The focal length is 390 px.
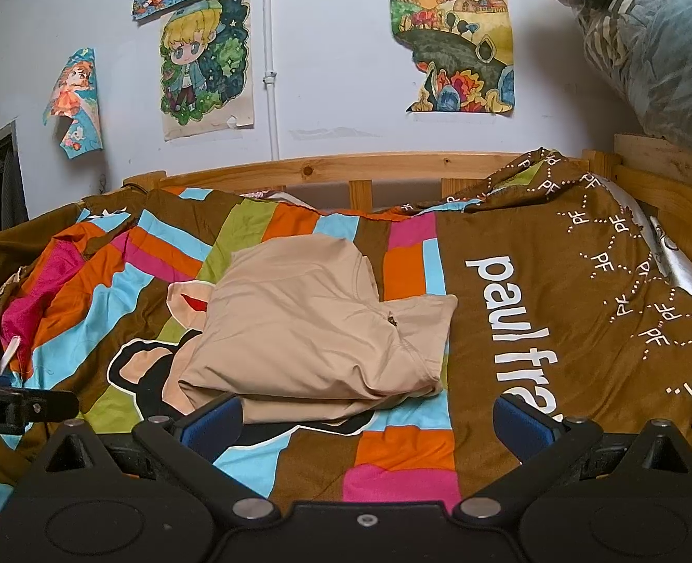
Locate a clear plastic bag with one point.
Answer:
(675, 33)

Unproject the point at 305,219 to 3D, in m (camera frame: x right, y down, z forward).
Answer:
(-0.079, -0.120, 0.750)

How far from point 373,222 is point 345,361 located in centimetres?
45.6

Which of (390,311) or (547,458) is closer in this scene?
(547,458)

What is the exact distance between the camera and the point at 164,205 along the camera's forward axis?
67.0 centimetres

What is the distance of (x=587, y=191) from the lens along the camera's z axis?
0.531 meters

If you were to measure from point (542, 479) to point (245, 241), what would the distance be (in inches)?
26.59

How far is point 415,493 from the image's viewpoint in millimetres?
253

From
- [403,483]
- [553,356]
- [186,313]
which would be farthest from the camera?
[186,313]

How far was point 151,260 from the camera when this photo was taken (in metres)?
0.585

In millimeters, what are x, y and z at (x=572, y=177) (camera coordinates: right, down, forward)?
(373, -180, 554)

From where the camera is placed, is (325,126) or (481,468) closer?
(481,468)

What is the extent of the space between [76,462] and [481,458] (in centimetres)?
30.0

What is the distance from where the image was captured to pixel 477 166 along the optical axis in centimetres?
72.6

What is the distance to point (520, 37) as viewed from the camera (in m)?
0.659

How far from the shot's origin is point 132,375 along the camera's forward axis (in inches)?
16.73

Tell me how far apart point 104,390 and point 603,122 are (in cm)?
103.9

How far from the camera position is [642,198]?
537mm
